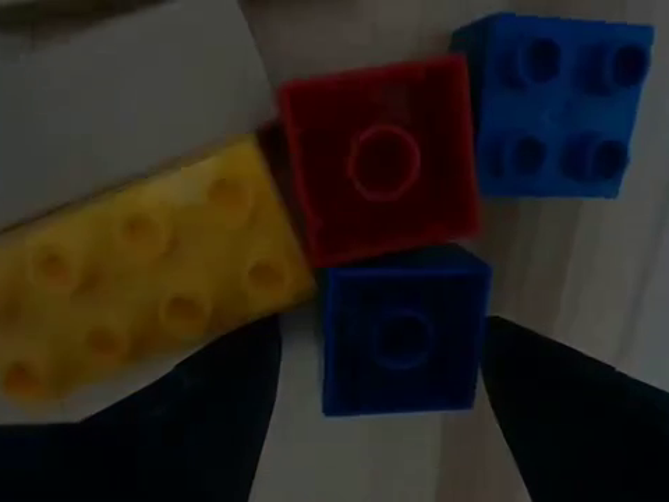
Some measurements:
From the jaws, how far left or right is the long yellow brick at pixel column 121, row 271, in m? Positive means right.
-0.050
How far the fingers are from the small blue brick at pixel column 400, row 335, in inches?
0.8
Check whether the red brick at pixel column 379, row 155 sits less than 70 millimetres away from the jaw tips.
Yep.
